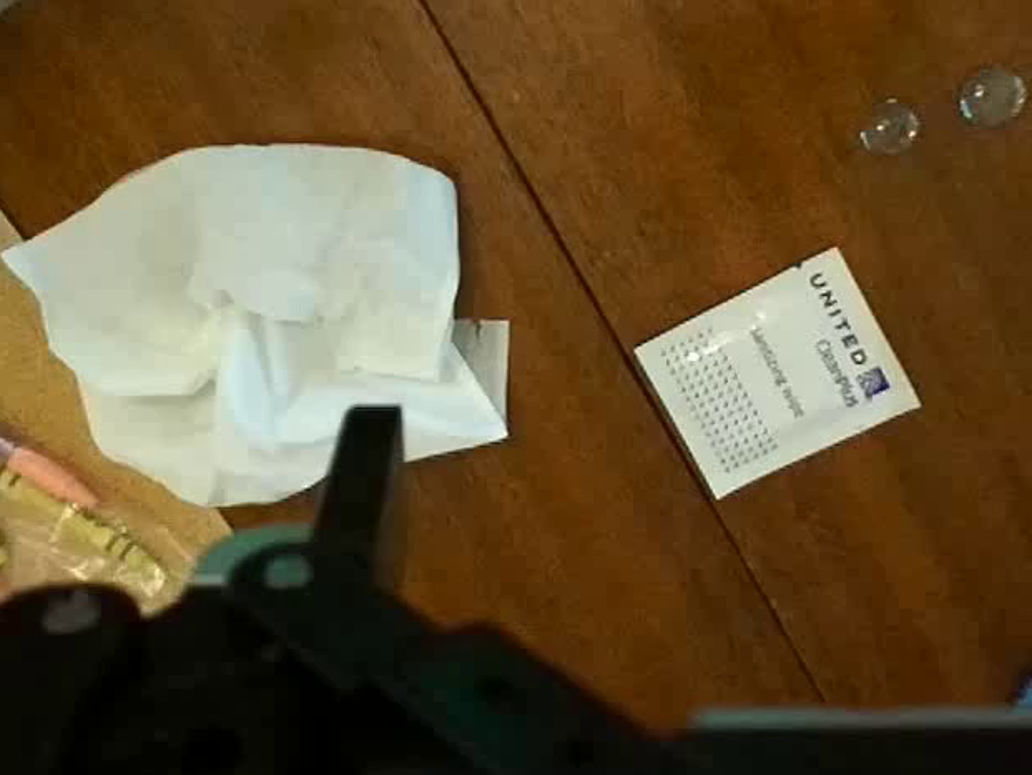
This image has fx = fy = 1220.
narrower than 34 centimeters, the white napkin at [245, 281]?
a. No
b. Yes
b.

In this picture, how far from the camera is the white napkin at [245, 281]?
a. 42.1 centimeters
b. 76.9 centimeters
a.

